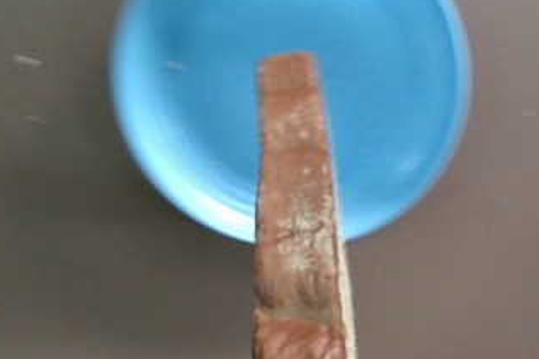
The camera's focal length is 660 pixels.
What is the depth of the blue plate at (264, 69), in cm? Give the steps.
Physical size ≈ 20.2 cm
Edge pixels: (111, 75), (469, 63)
Apparent size = √((469 − 111)² + (75 − 63)²) = 358 px
Distance from the camera = focal length × physical size ÷ apparent size = 660 × 20.2 ÷ 358 = 37.2 cm
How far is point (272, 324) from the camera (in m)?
0.11
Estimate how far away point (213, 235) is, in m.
0.44
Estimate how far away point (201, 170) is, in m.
0.41
